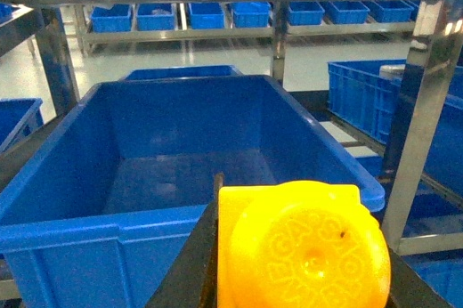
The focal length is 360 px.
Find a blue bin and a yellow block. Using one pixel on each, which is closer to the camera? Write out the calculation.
Blue bin: pixel (90, 240), depth ≈ 29.0 cm
Yellow block: pixel (304, 264), depth ≈ 6.3 cm
Depths: 6.3 < 29.0
Closer: yellow block
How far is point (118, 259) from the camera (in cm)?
30.2
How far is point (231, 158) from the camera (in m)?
0.766
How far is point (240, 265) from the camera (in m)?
0.064
